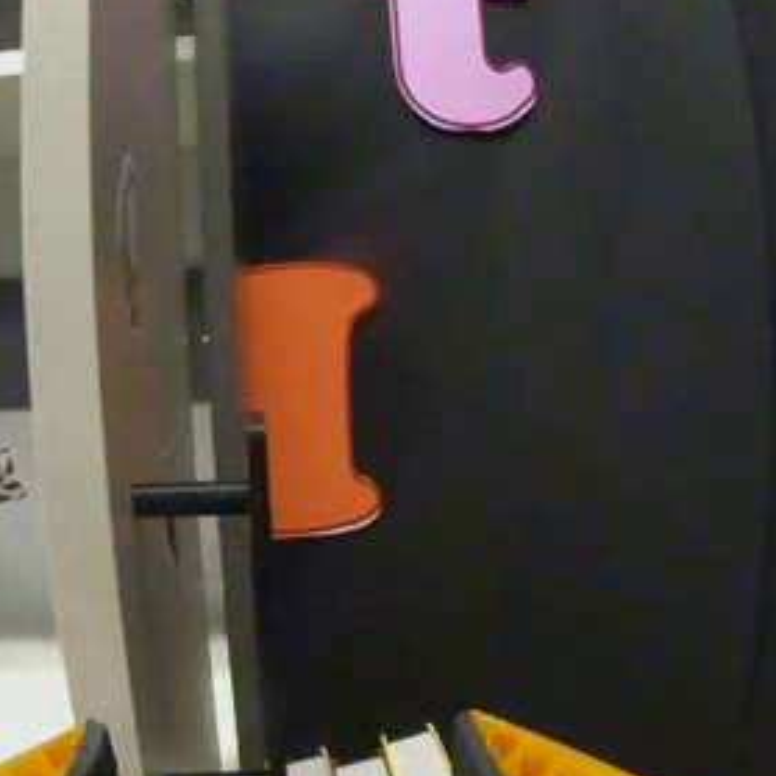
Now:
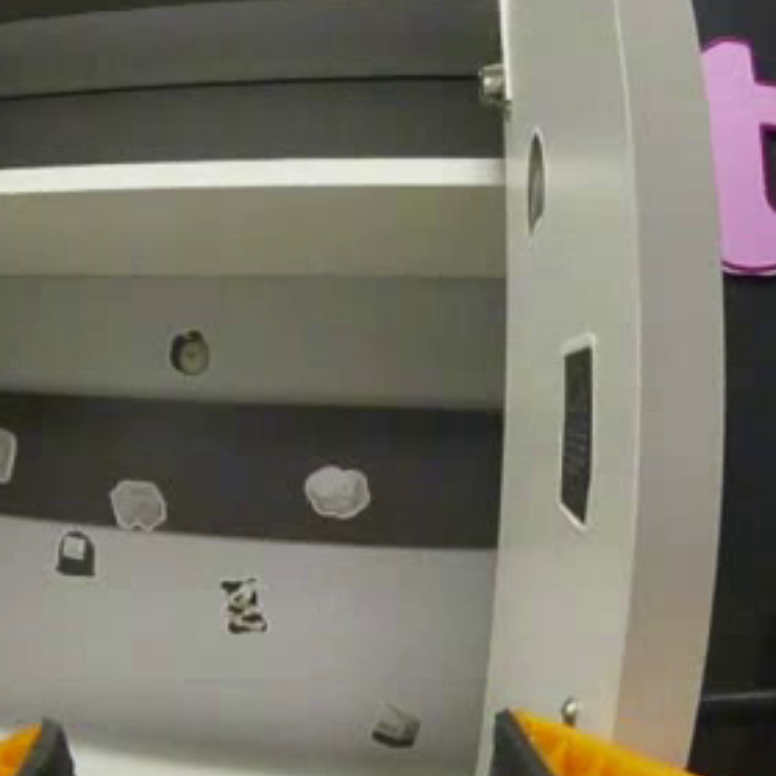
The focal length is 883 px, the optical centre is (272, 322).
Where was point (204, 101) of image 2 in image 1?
out of view
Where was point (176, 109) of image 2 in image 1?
out of view
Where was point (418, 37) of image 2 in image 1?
out of view
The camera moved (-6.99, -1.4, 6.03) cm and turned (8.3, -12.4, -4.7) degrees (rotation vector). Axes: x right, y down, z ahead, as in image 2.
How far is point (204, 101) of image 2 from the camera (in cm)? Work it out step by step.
In image 1: out of view, so can't triangulate
Depth by eye ≈ 73.3 cm
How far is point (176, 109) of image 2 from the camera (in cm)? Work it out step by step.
In image 1: out of view, so can't triangulate
Depth by eye ≈ 73.7 cm
